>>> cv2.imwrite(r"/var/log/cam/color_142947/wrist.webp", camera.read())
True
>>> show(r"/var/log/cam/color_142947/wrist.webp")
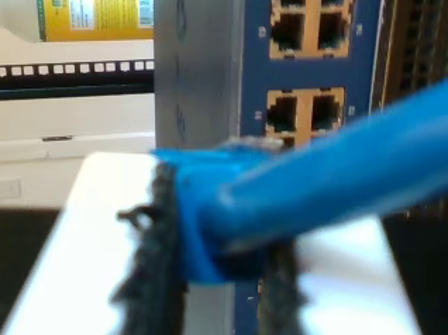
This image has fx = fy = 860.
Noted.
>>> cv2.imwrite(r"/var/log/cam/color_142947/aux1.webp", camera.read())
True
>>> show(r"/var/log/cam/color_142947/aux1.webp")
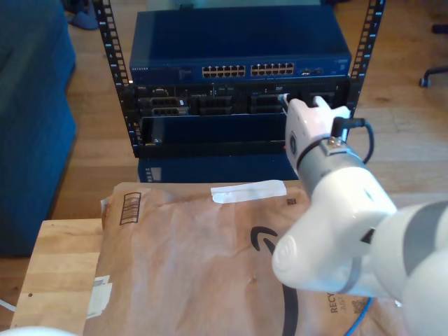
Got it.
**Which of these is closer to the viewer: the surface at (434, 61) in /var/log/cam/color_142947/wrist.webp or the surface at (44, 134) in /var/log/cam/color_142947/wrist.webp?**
The surface at (434, 61) in /var/log/cam/color_142947/wrist.webp

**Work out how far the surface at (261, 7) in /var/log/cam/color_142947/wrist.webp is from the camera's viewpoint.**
268 millimeters

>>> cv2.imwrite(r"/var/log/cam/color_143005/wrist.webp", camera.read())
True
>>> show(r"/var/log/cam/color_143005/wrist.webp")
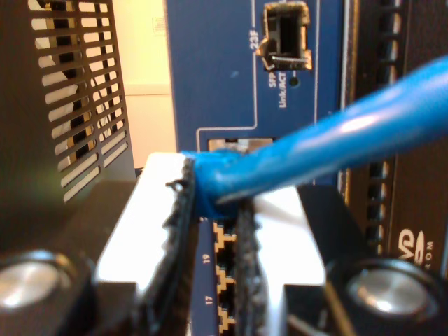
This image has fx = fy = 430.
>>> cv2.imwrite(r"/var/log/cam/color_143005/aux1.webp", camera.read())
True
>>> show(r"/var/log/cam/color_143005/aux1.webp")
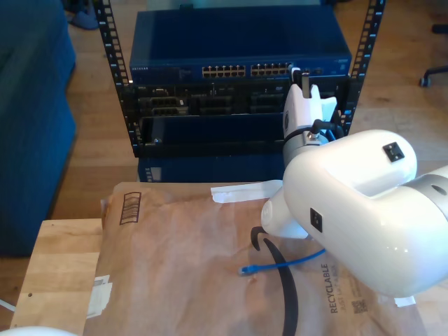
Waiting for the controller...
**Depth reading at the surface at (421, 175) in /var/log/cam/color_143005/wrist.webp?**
109 millimeters

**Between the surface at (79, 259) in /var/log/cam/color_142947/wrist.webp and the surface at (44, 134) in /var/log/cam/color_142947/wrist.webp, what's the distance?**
3867 millimeters

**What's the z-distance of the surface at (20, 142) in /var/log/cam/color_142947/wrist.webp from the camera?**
3840 millimeters

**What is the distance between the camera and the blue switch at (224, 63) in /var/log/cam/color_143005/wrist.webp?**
113 millimeters

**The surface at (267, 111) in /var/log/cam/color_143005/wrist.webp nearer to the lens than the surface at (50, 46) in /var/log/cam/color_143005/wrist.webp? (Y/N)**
Y

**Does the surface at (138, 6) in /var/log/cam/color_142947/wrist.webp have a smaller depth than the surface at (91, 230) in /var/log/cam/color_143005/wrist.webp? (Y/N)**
N

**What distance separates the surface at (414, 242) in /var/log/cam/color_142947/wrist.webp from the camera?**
89 millimeters

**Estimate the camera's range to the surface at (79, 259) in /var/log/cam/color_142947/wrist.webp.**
84 millimeters

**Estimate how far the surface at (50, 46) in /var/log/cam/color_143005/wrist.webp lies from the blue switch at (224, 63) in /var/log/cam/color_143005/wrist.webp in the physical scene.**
284 millimeters

